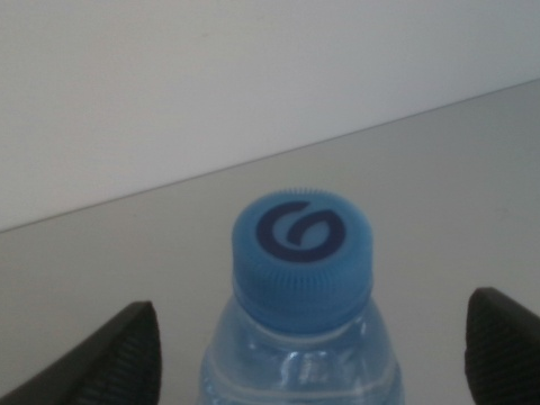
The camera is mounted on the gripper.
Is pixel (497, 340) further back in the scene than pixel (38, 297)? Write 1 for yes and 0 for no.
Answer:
0
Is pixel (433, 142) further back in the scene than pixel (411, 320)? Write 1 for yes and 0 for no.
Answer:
1
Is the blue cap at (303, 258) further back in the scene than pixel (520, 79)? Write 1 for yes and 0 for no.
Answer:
0
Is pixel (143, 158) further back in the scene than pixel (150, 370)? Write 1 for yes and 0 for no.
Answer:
1
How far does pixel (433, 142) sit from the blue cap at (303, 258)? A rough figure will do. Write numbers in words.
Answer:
One hundred eighty-seven millimetres.
